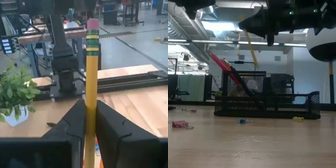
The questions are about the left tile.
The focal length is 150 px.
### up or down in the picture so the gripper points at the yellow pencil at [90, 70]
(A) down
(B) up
B

